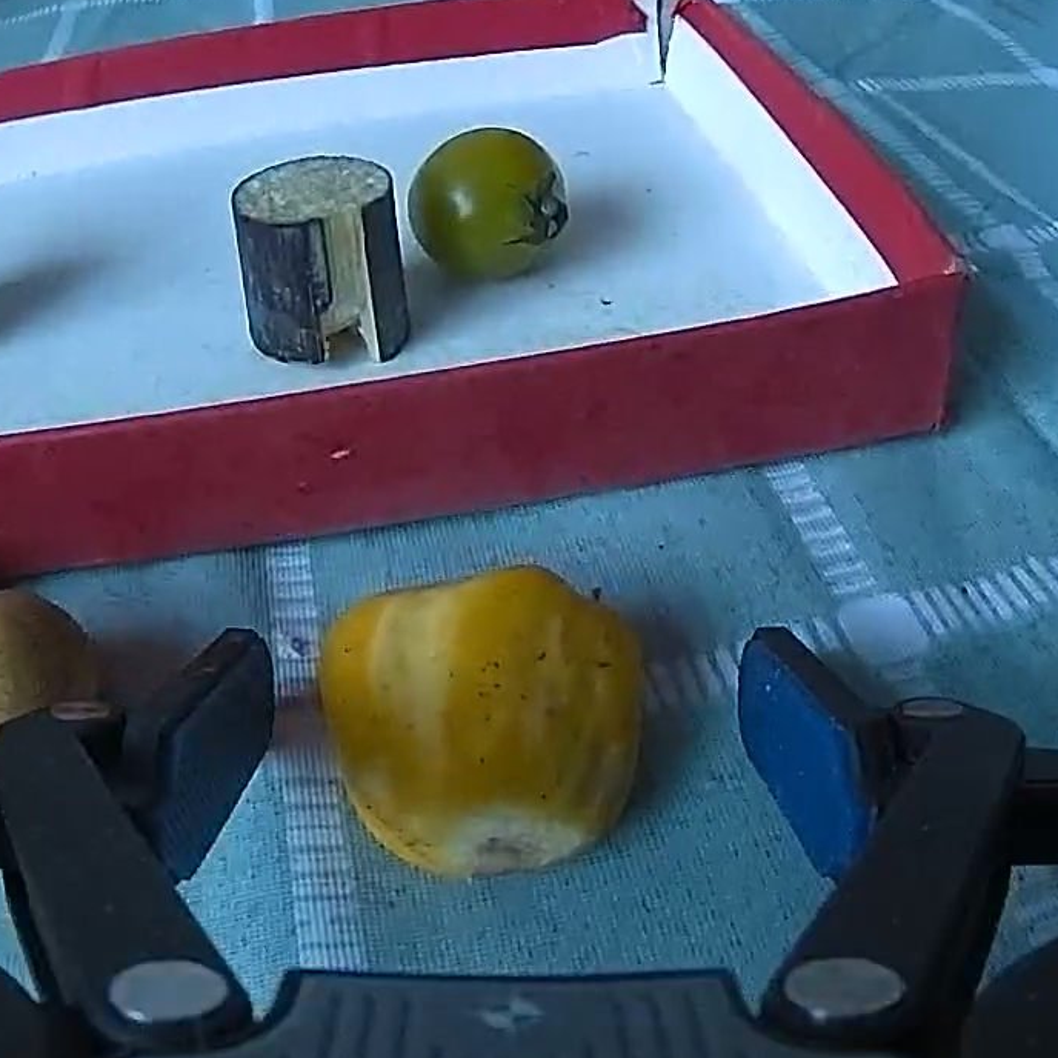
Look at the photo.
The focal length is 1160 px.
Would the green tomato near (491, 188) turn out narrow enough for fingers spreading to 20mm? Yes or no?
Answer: no
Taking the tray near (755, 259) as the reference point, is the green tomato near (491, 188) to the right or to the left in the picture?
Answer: left
